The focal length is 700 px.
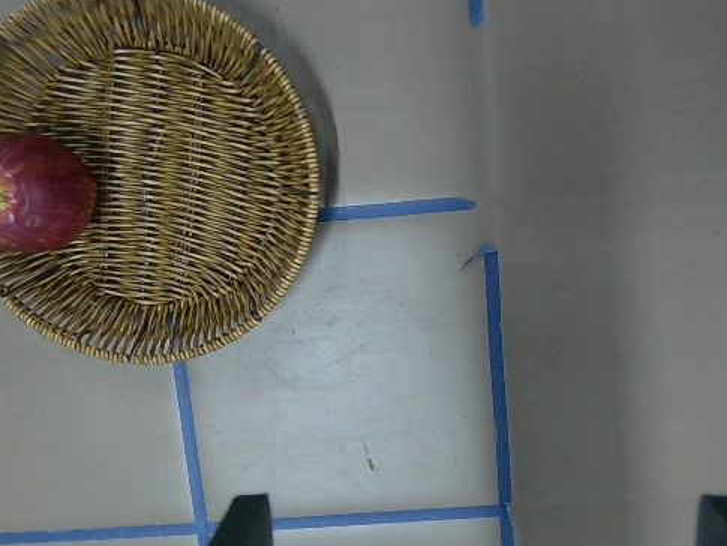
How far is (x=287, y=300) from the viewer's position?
52.5 cm

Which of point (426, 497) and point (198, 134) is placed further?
point (426, 497)

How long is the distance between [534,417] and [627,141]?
21.3 centimetres

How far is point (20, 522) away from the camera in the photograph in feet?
1.91

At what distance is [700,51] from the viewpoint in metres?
0.46

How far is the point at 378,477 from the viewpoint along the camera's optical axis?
54.3 cm

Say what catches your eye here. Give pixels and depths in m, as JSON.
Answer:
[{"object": "basket", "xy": [167, 152], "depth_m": 0.506}]

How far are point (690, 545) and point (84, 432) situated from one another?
0.48 metres

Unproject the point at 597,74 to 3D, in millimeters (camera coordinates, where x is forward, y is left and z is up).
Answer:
(473, -161, 137)

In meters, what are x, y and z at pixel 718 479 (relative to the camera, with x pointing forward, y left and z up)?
(0.514, -0.272, -0.158)

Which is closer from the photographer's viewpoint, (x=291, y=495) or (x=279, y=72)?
(x=279, y=72)

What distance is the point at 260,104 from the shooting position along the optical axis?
0.49 m

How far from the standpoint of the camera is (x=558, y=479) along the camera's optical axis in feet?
1.73

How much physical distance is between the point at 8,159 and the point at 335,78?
21.2 centimetres

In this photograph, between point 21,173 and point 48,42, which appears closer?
point 21,173

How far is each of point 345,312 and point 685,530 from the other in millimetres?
315

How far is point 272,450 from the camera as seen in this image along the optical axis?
21.56 inches

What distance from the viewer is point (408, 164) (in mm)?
497
